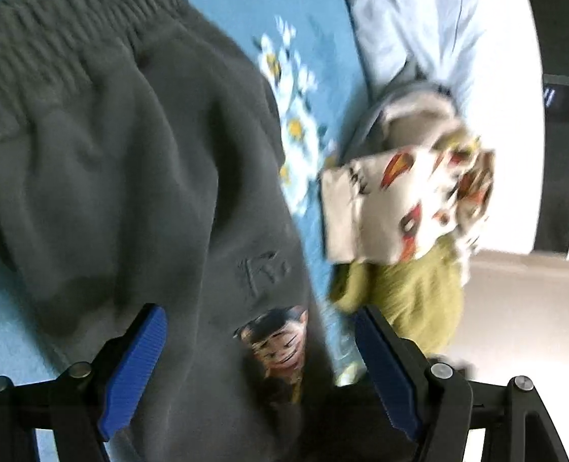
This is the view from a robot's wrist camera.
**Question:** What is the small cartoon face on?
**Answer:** Garment

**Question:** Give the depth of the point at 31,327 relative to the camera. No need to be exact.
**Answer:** approximately 11 centimeters

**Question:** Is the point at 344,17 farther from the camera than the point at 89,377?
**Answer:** yes

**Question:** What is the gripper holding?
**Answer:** Nothing

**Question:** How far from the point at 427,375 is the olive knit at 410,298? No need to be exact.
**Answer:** approximately 33 centimeters

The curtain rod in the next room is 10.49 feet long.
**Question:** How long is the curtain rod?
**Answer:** The curtain rod is 10.49 feet long.

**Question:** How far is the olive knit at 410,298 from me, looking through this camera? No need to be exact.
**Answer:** approximately 38 centimeters

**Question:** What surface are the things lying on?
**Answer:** They are lying on blue fabric with a white and yellow floral pattern.

